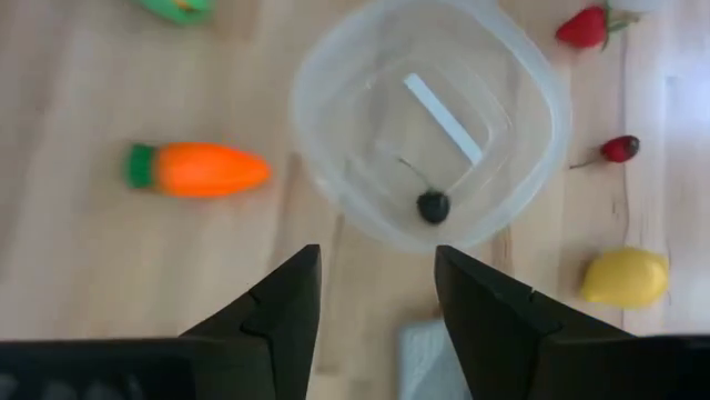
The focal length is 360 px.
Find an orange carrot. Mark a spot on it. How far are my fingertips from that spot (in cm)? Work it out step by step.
Where the fingertips would meet: pixel (388, 260), depth ~ 10.9 cm
Orange carrot: pixel (200, 168), depth ~ 23.2 cm
Forward = object depth - fingertip depth = 23.2 - 10.9 = 12.3 cm
Right of the fingertips ~ -10.9 cm
Down from the fingertips ~ -3.8 cm
Total distance = sqrt(forward**2 + right**2 + down**2) = sqrt(12.3**2 + (-10.9)**2 + (-3.8)**2) = 16.9 cm
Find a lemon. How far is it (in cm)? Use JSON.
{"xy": [625, 277], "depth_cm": 25.9}
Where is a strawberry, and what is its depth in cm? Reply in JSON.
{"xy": [586, 27], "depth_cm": 28.8}
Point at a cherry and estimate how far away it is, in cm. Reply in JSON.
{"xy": [619, 149], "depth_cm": 28.4}
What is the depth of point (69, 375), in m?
0.036
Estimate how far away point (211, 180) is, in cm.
23.5
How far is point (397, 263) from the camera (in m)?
0.270
